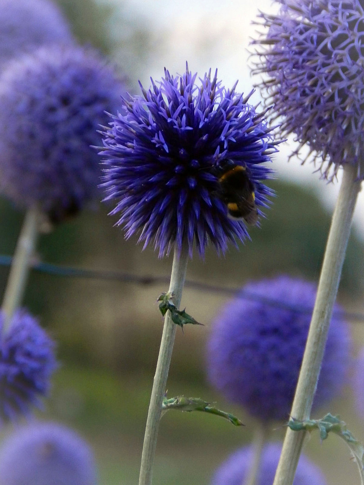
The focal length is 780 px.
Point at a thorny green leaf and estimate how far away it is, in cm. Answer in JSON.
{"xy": [196, 406], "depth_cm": 19.2}
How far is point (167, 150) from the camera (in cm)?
19.3
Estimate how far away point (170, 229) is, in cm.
20.3
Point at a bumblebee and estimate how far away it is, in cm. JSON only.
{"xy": [238, 193], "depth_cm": 19.6}
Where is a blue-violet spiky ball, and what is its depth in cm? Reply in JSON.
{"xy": [185, 162], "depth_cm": 19.9}
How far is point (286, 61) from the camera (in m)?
0.20
